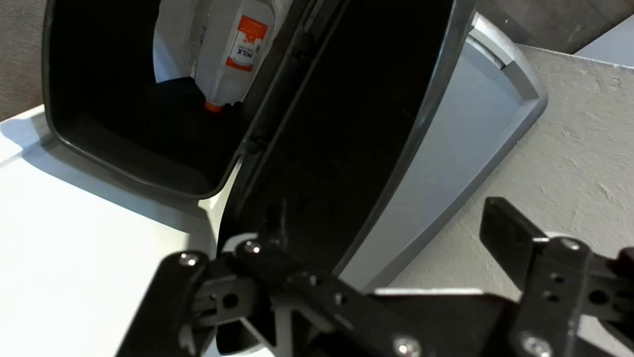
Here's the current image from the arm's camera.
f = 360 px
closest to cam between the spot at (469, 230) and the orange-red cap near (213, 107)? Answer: The spot at (469, 230)
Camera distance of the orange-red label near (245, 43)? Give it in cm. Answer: 73.2cm
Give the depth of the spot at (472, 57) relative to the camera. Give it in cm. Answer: 45.4cm
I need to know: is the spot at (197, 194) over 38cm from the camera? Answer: Yes
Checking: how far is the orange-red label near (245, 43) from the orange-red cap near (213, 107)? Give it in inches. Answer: 6.2in
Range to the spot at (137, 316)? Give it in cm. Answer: 8.6cm
